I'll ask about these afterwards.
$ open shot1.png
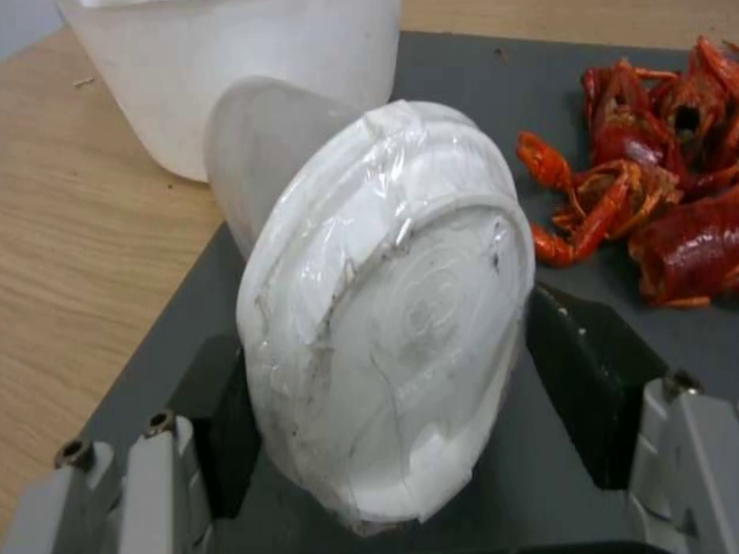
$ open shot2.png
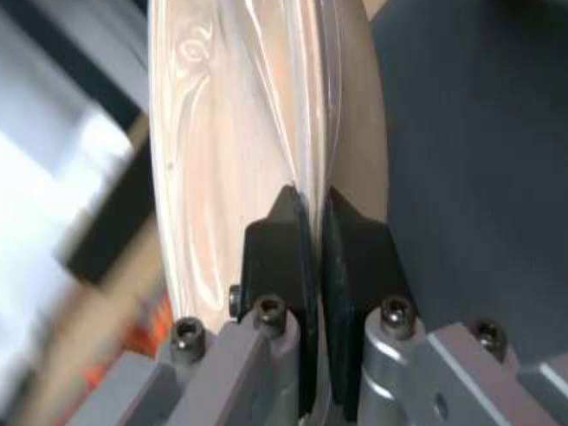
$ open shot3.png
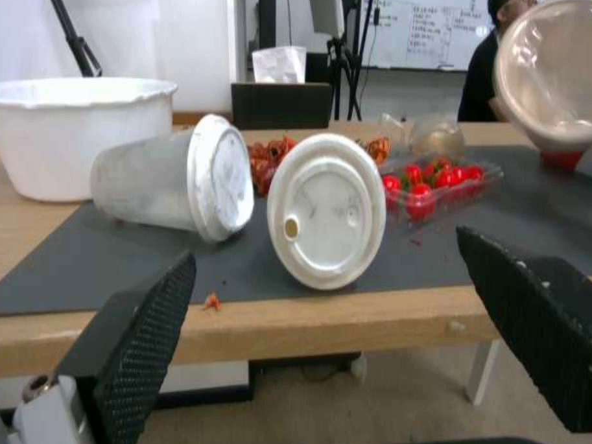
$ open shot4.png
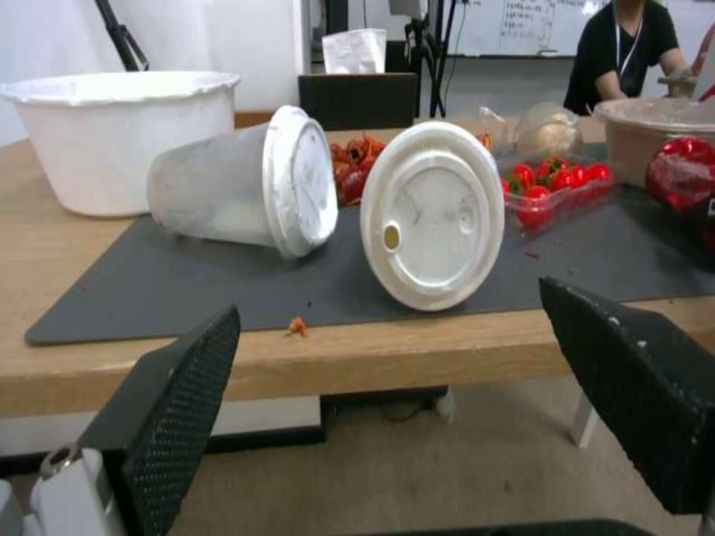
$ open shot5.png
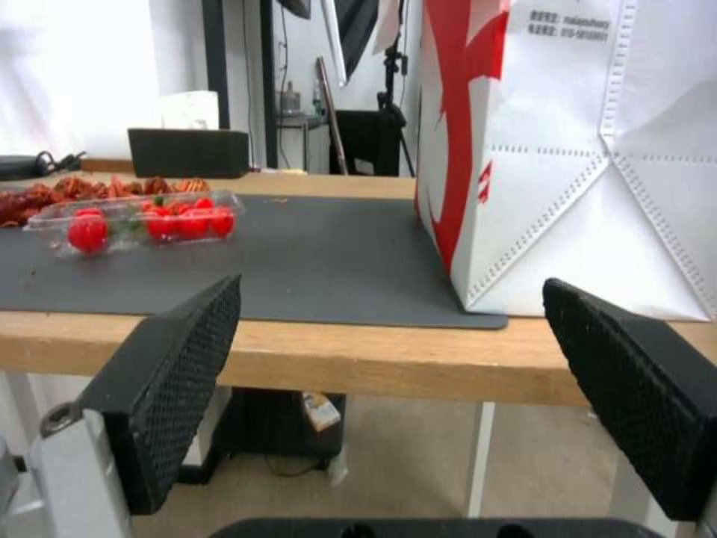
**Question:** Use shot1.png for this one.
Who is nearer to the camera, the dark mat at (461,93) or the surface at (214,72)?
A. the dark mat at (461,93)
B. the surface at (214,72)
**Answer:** B

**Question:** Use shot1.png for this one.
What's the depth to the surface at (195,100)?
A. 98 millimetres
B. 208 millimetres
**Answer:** B

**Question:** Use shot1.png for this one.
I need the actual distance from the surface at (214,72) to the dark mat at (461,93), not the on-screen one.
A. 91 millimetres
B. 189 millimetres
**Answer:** B

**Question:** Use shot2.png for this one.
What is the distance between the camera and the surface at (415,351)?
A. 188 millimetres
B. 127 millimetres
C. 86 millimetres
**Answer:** C

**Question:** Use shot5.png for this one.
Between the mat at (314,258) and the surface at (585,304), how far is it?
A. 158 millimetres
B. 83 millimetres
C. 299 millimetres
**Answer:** C

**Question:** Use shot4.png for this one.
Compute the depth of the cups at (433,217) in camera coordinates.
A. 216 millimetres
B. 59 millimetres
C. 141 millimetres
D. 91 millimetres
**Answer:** A

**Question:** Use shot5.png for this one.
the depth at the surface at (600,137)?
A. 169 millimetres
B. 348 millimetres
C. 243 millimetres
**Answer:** C

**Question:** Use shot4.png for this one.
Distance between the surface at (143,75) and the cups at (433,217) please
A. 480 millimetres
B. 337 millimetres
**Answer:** A

